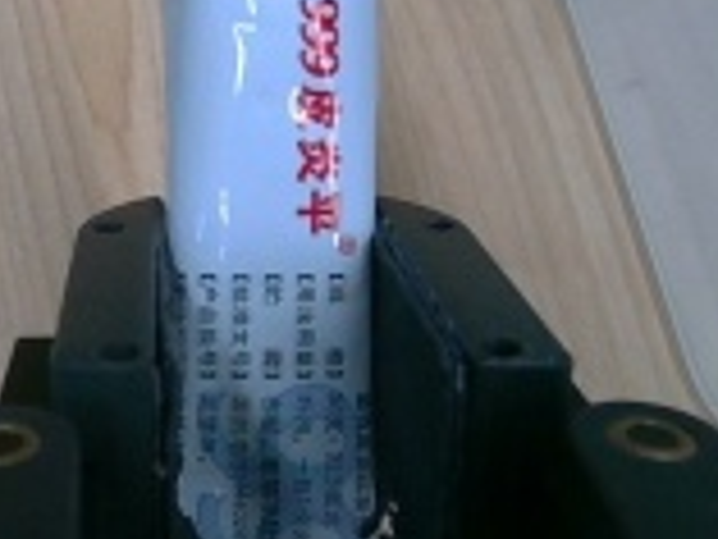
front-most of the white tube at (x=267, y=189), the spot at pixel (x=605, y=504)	the spot at pixel (x=605, y=504)
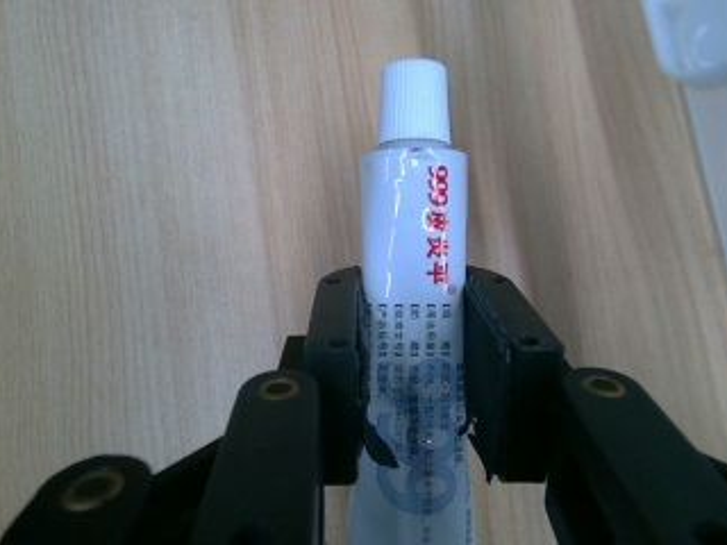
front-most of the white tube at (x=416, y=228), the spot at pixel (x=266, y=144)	the white tube at (x=416, y=228)
